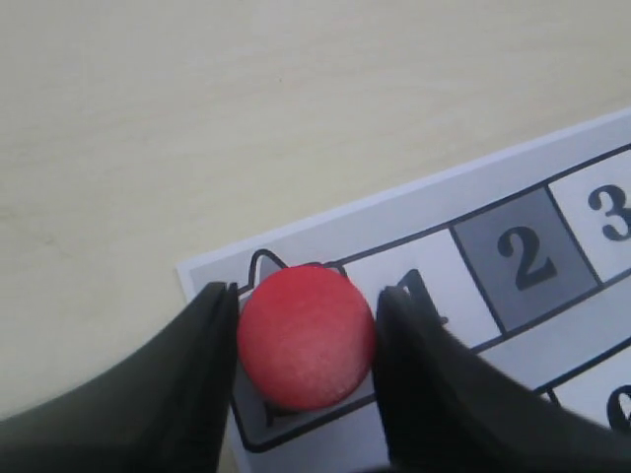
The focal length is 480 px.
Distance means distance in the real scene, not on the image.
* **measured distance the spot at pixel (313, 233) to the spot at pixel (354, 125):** 5.3 centimeters
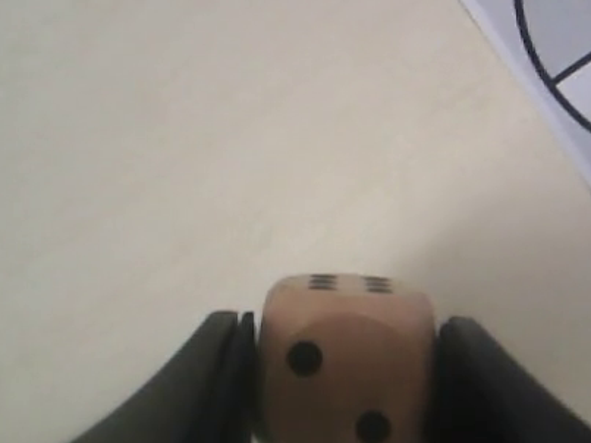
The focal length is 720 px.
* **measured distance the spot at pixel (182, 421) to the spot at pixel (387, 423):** 4.0 centimeters
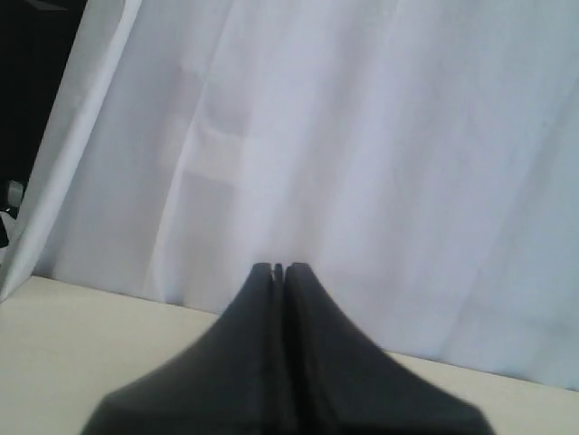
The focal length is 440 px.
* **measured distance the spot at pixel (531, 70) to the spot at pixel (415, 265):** 34.5 centimeters
